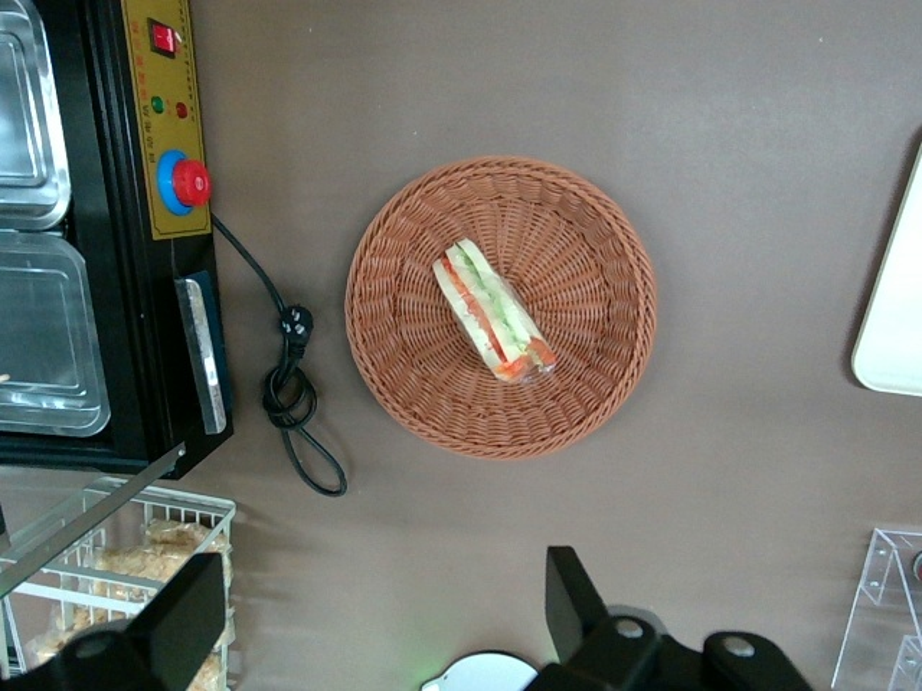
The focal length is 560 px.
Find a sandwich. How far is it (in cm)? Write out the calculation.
Pixel: (494, 311)
Edges: (465, 331), (515, 298)
Span in pixels = sqrt((515 - 465)**2 + (331 - 298)**2) = 60 px
Real span ~ 5.3 cm
Distance from the camera = focal length * real span / span in pixels = 560 * 5.3 / 60 = 49.5 cm
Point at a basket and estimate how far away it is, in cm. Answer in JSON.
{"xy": [418, 375], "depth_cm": 59.2}
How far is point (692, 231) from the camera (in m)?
0.54
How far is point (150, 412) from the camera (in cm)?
50.0
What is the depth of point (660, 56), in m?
0.51
